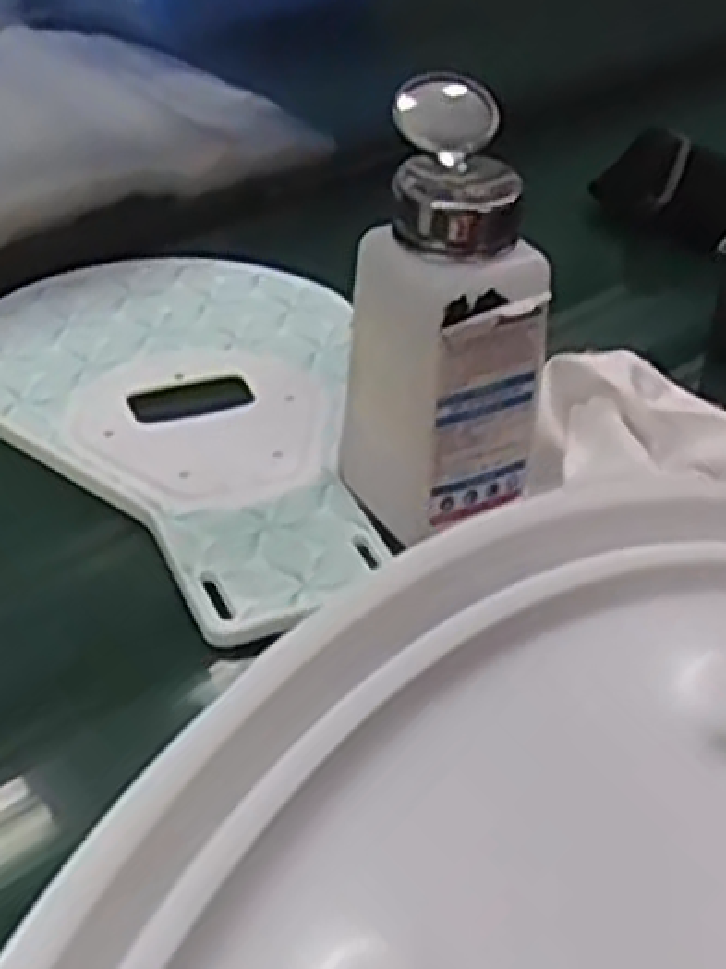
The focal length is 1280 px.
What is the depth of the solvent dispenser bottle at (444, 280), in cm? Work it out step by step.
Edges: (462, 74), (420, 542)
True size ≈ 15.9 cm
Size in pixels = √((462 - 420)² + (542 - 74)²) = 470 px
Depth = focal length × true size / size in pixels = 1280 × 15.9 / 470 = 43.3 cm
